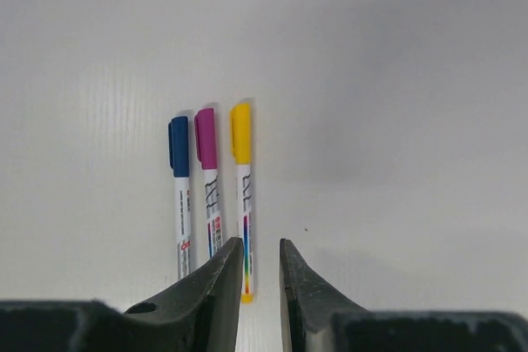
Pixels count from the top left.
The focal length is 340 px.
### Would the blue-capped pen at pixel (178, 128) mostly fit inside a crop of the image's right half?
No

### Laying a cloth over one half of the frame, right or left, which half leaves the blue-capped pen at pixel (178, 128) covered?
Left

